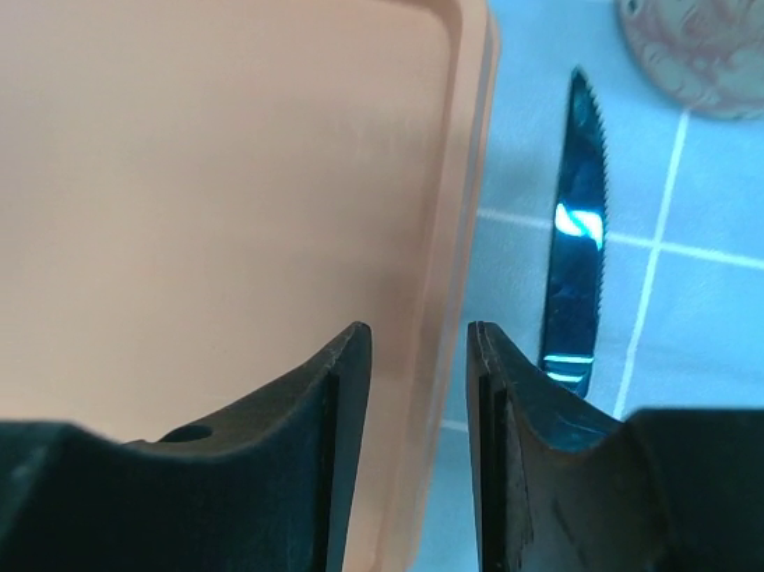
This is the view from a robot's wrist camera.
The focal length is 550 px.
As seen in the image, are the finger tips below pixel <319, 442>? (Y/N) N.
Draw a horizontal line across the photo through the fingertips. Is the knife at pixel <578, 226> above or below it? Above.
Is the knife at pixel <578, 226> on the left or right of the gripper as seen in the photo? right
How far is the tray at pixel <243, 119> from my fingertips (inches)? 3.8
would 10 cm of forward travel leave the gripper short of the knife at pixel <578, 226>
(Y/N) N.
